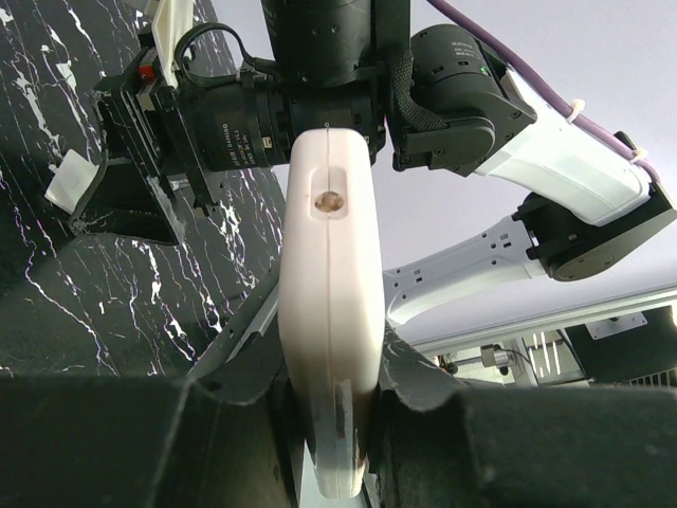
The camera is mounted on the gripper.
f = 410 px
### camera to the spot at (546,112) distance pls
In m, please. Return JSON.
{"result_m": 0.27}

### Compute the depth of the spot at (317,438) in camera coordinates. In m, please. Return JSON.
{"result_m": 0.09}

### i need the depth for the spot at (547,272)
In m, please. Return JSON.
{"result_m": 0.42}

### Quick check: how far is the spot at (317,438) from the spot at (546,112) (m)? Return JSON.
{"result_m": 0.27}

### depth from camera for the spot at (177,37)
In m, please. Return JSON.
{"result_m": 0.22}

